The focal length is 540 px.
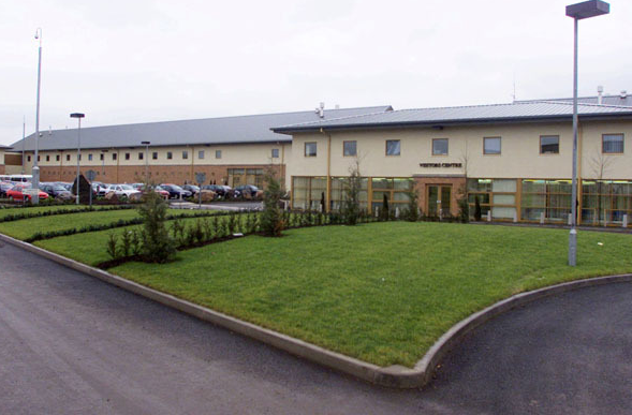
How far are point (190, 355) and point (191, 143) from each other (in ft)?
184

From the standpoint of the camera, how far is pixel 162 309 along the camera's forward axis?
914 cm

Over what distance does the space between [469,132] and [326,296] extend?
84.2 ft

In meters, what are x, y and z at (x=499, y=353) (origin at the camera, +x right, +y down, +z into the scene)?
(2.44, 1.94, 7.21)

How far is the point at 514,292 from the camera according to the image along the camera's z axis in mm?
10272

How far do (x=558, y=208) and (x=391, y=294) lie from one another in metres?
23.8

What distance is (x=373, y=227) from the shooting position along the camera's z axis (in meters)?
18.2

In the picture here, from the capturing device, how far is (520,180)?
100.0 feet

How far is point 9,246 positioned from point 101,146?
2198 inches

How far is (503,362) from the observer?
6.83m

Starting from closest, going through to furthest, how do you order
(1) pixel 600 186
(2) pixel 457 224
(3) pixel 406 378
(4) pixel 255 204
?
(3) pixel 406 378, (2) pixel 457 224, (1) pixel 600 186, (4) pixel 255 204

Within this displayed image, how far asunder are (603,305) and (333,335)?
20.0 feet

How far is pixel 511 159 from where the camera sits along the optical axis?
30.8 meters

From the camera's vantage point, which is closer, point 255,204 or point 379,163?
point 379,163

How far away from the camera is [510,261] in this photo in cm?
1299

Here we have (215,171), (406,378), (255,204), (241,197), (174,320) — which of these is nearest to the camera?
(406,378)

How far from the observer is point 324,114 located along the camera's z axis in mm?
58490

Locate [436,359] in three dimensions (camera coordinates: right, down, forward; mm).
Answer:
(1467, 1859, 6611)

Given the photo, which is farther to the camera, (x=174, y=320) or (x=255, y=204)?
(x=255, y=204)

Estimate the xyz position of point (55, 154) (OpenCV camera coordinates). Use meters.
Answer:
(-37.01, -7.47, 76.05)

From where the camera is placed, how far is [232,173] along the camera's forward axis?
2294 inches

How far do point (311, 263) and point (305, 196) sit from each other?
26.6 m

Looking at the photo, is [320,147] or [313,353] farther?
[320,147]
